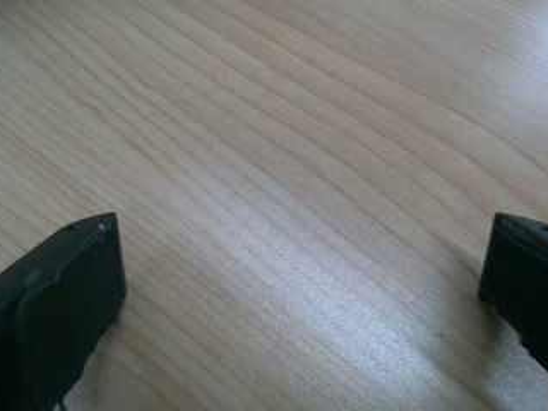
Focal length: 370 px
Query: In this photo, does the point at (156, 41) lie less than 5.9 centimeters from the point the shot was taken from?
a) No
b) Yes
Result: a
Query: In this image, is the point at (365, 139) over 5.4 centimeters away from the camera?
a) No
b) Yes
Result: b
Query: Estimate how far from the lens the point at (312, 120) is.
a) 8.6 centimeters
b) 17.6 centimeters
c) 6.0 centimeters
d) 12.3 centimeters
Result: d
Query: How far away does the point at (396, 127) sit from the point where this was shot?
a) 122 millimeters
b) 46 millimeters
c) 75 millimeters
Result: a
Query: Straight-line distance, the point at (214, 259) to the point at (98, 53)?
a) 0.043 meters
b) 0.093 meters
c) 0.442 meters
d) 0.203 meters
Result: b
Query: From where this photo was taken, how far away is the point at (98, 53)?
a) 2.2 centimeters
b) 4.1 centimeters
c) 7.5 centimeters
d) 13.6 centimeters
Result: d
